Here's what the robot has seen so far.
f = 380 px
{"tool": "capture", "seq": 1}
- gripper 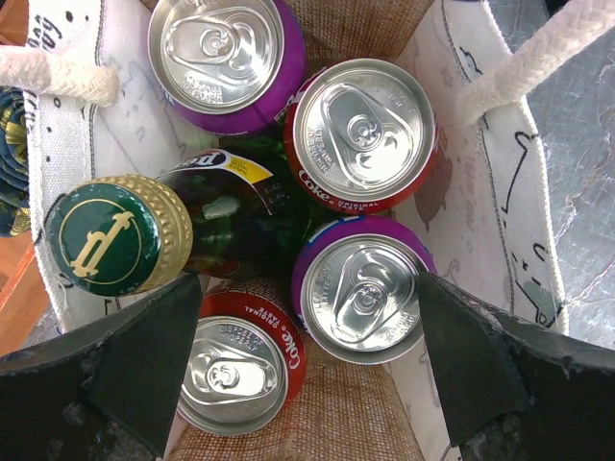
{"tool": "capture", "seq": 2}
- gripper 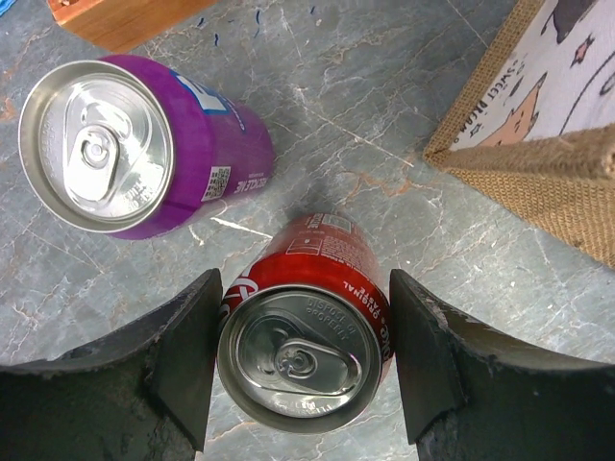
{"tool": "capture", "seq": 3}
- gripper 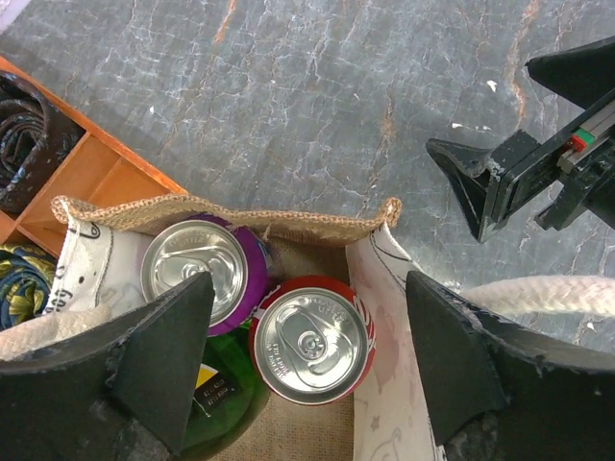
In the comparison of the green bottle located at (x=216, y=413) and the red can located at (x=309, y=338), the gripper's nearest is the red can.
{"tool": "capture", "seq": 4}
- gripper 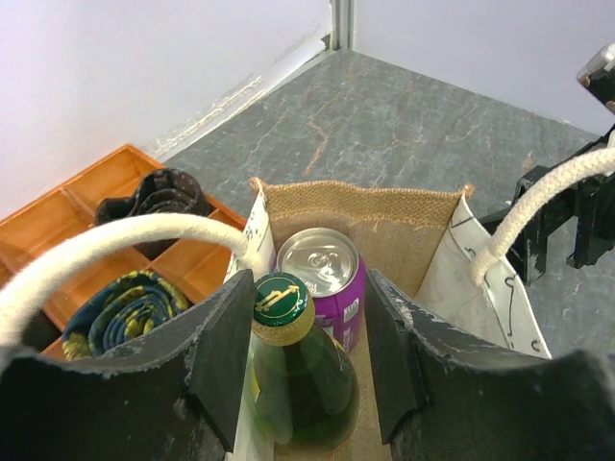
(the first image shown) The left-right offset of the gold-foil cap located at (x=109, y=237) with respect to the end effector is 4.1 centimeters to the left.
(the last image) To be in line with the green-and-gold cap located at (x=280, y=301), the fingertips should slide 1.1 centimeters to the left.
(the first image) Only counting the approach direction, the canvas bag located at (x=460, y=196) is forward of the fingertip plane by 3.5 centimeters.
